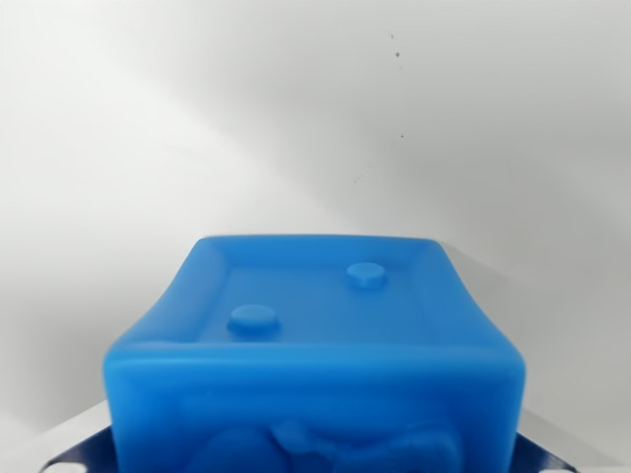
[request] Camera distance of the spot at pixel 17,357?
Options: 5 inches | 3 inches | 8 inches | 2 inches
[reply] 5 inches
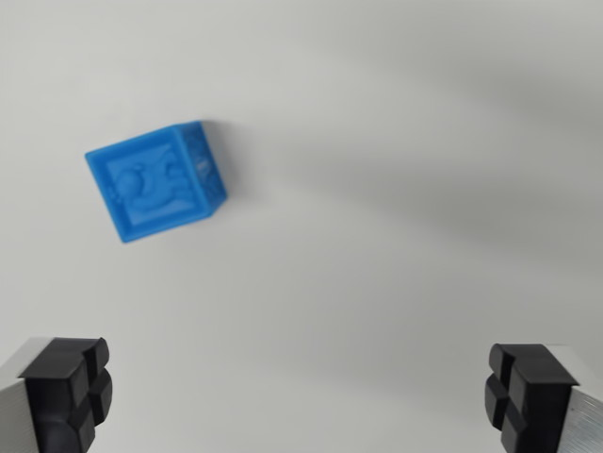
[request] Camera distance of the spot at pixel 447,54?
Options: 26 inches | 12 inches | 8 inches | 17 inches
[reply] 12 inches
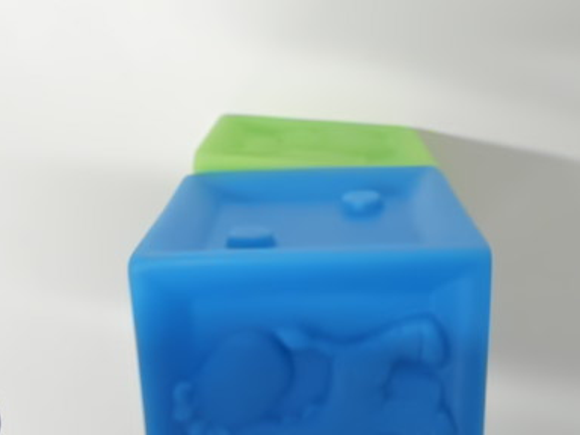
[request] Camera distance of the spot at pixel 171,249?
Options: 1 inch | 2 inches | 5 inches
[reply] 5 inches
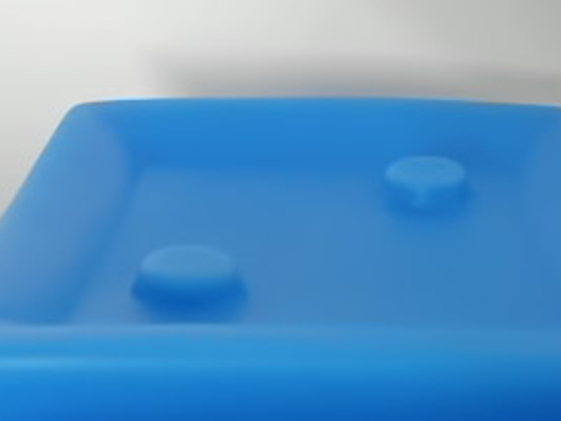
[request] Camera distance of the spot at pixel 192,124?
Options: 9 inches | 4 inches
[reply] 4 inches
